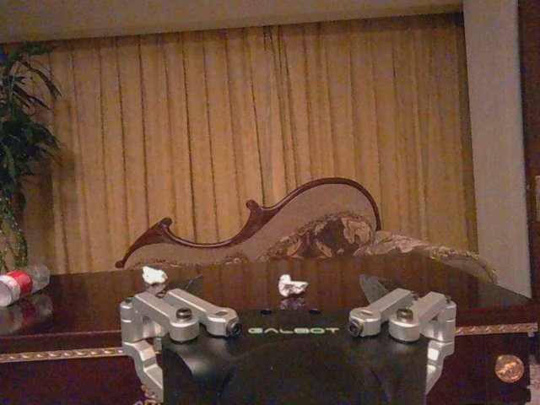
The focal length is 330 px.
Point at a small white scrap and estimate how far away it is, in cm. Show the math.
Position in the image: (288, 287)
Edges: (278, 282), (303, 292)
Span in the image = √((303 − 278)² + (292 − 282)²) = 27 px
True span ≈ 5.2 cm
Depth = focal length × true span / span in the image = 330 × 5.2 / 27 = 63.6 cm
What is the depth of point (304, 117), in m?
2.599
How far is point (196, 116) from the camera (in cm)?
259.2
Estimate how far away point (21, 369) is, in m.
0.508
